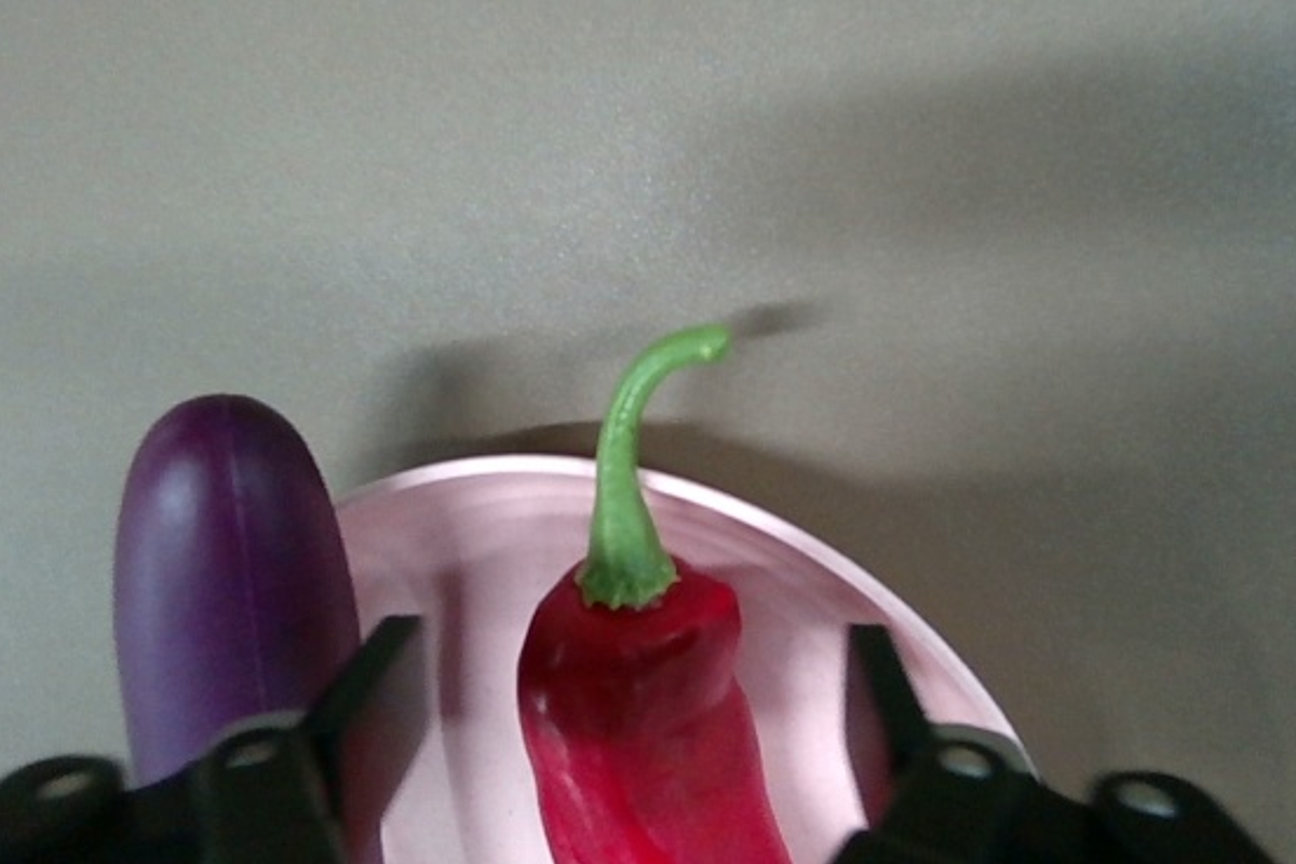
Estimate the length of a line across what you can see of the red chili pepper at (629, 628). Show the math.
Real size ≈ 3.8 cm
Edge pixels: (523, 643), (740, 614)
Size in pixels = √((740 − 523)² + (643 − 614)²) = 219 px
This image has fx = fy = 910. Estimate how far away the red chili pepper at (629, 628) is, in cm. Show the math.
Depth = focal length × real size / size in pixels = 910 × 3.8 / 219 = 15.8 cm
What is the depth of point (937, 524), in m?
0.179
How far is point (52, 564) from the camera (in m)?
0.229
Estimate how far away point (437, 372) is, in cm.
19.6
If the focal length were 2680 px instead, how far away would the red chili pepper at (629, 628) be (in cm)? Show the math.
Depth = focal length × real size / size in pixels = 2680 × 3.8 / 219 = 46.5 cm
